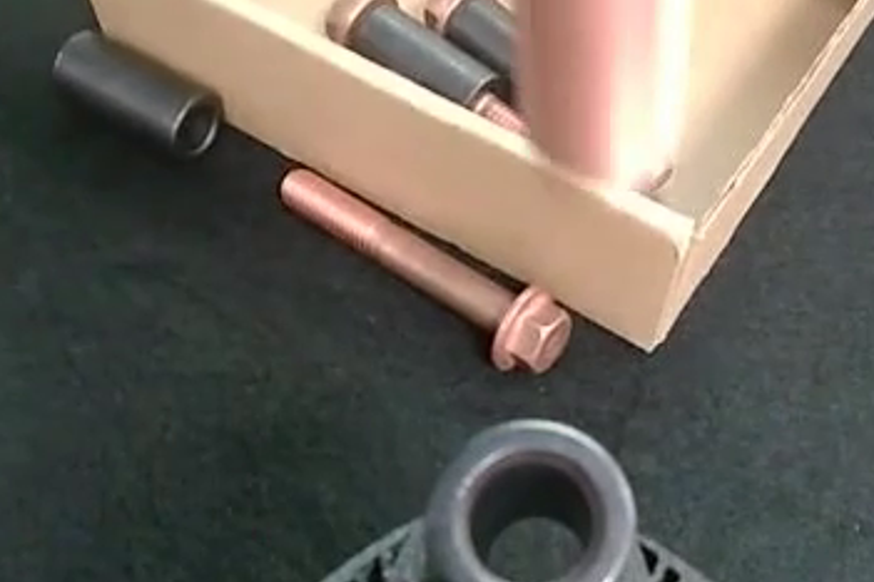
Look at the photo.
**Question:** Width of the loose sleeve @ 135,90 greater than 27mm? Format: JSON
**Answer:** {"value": false}

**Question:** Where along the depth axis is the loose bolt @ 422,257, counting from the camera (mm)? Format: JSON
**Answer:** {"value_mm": 249}

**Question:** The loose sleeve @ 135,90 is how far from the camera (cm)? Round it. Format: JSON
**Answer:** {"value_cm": 26}

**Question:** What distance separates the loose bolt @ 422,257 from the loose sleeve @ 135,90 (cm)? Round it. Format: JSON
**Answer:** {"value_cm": 8}

